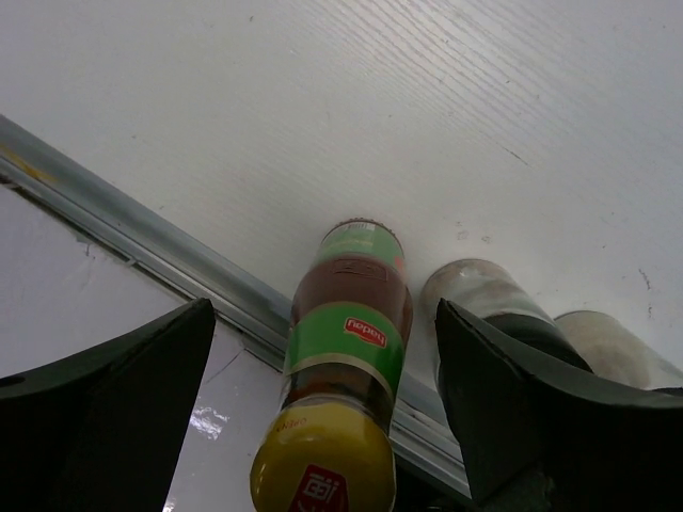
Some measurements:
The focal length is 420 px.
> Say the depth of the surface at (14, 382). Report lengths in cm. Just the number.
7.5
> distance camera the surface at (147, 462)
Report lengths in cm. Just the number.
10.1
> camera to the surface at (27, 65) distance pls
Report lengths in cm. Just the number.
25.2
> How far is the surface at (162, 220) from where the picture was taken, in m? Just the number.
0.275
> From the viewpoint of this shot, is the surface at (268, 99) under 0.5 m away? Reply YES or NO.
YES.
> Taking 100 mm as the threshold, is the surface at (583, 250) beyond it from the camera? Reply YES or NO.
YES.
